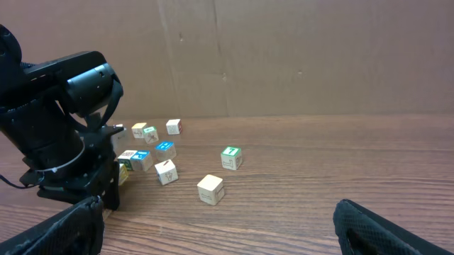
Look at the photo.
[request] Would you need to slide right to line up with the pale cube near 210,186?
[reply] no
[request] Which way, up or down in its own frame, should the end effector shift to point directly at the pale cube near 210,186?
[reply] down
